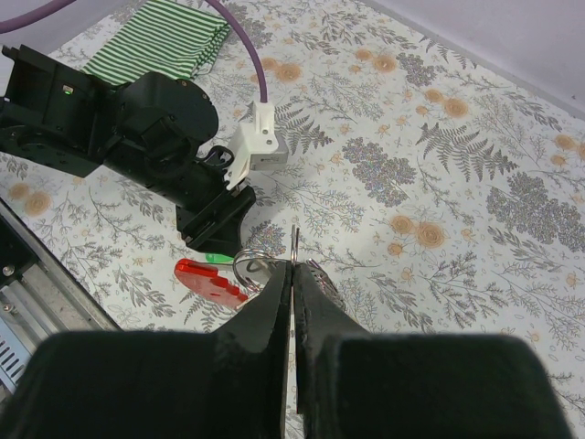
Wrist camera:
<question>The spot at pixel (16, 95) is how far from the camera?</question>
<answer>About 261mm</answer>
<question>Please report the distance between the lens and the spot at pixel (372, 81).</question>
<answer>About 616mm</answer>
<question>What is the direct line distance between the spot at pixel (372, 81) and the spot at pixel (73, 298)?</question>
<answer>About 570mm</answer>
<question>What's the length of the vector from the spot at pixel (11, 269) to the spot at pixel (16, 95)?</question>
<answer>About 323mm</answer>
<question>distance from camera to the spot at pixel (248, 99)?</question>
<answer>About 604mm</answer>
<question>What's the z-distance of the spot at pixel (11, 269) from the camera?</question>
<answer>About 479mm</answer>
